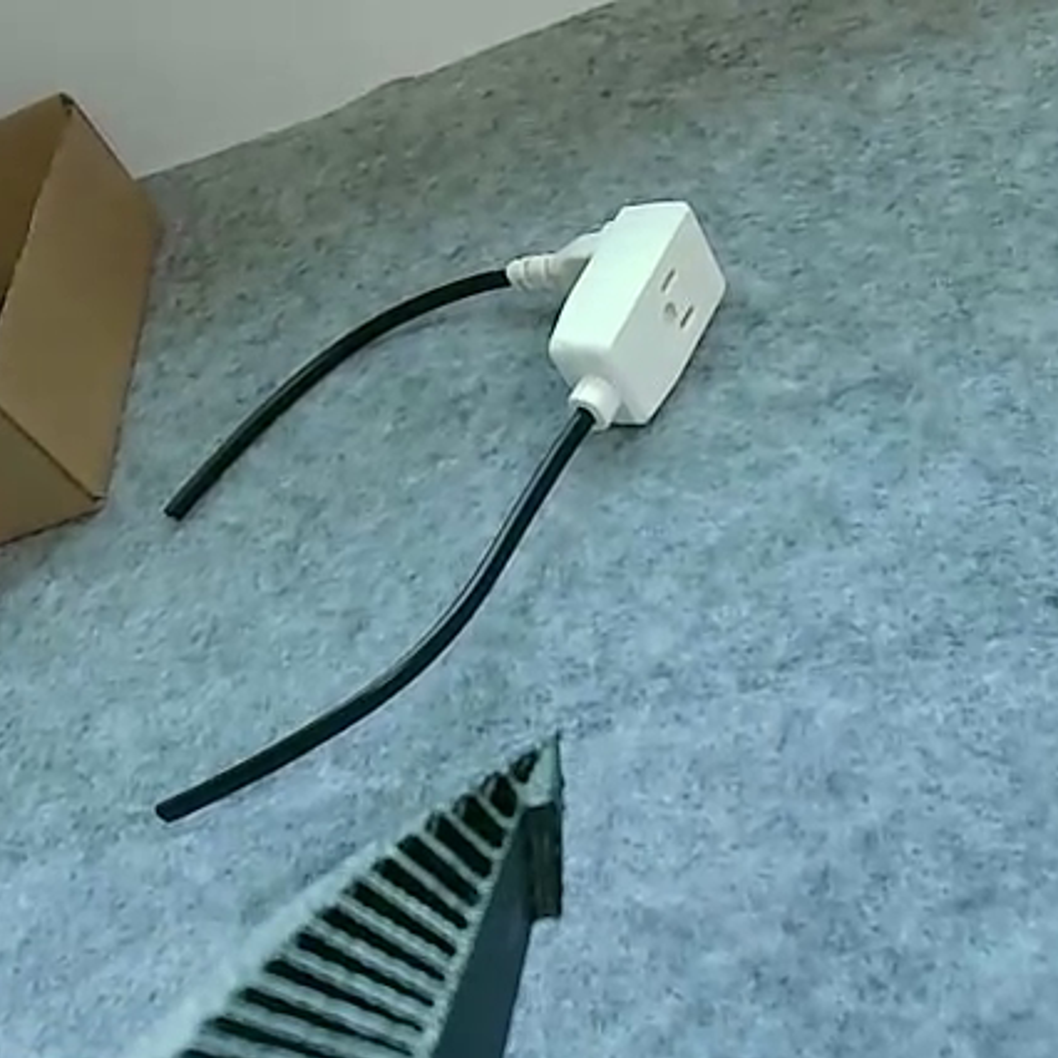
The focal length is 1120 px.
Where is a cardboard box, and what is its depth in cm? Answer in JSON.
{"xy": [31, 453], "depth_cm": 36.0}
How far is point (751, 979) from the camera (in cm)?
20.8
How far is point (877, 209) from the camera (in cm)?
33.8
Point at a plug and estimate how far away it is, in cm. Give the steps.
Position in the image: (649, 291)
Opposite edges: (577, 283), (697, 343)
Apparent span = sqrt((697 - 577)^2 + (343 - 283)^2) = 134 px
True span ≈ 3.8 cm
Distance from the camera = focal length * true span / apparent span = 1120 * 3.8 / 134 = 31.8 cm
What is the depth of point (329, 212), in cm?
46.2
